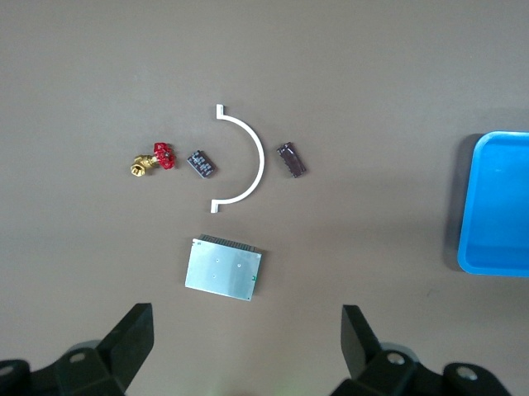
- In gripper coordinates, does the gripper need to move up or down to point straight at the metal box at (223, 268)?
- down
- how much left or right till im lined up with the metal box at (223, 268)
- 7.2 centimetres left
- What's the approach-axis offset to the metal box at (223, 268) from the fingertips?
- 43.0 centimetres
